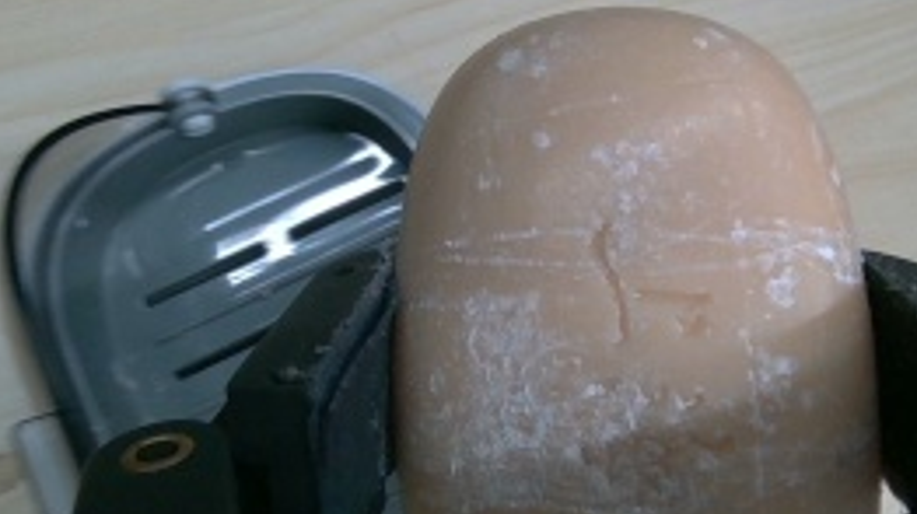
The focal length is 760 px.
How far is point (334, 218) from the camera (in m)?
0.191
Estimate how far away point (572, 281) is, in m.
0.077
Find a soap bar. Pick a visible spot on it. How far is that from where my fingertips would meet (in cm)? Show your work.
Where the fingertips would meet: at (629, 299), depth: about 11.2 cm
Soap bar: at (638, 438), depth: about 7.3 cm
Forward = object depth - fingertip depth = 7.3 - 11.2 = -3.9 cm
Right of the fingertips: about -0.3 cm
Down from the fingertips: about 1.1 cm
Distance = sqrt(forward^2 + right^2 + down^2) = sqrt((-3.9)^2 + (-0.3)^2 + 1.1^2) = 4.1 cm
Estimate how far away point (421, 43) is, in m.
0.219
